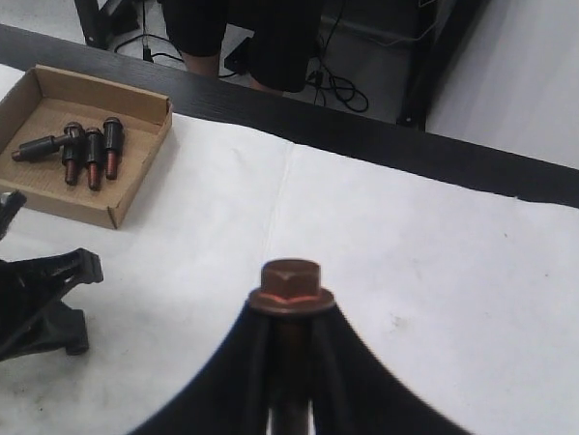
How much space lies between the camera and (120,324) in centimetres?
42.3

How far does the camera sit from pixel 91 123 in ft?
1.753

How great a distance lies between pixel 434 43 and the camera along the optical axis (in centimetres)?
137.1

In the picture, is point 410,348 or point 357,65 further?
point 357,65

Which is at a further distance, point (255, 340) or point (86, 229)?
point (86, 229)

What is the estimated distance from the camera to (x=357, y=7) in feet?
6.110

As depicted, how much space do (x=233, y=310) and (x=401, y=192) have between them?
236mm

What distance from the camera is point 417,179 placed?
1.826ft

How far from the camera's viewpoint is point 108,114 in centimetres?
54.4

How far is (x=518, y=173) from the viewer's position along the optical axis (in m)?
0.581

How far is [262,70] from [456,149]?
1.926 feet

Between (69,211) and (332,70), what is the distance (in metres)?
1.376

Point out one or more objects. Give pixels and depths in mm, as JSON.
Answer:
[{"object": "copper-coloured bolt", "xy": [291, 280], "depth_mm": 111}, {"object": "cardboard box", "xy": [136, 174], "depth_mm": 472}]

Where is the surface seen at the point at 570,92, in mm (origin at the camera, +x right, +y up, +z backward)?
(412, 183, -693)

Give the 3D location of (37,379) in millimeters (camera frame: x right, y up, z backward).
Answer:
(-203, -130, -391)

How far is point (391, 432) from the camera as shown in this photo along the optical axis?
0.215ft

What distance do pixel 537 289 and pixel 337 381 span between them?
1.589 ft

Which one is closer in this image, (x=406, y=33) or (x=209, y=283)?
(x=209, y=283)
